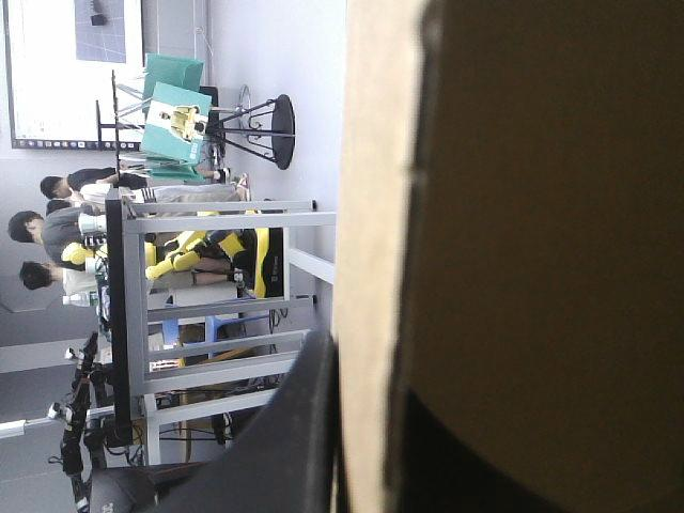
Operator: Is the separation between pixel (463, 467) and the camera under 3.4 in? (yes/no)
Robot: yes
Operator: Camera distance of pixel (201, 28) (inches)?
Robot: 223.1
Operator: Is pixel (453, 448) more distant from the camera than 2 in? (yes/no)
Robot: yes
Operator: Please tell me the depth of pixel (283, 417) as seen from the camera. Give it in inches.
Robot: 3.2
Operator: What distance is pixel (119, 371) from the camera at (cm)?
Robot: 208.3
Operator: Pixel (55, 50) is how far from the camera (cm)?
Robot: 525.5
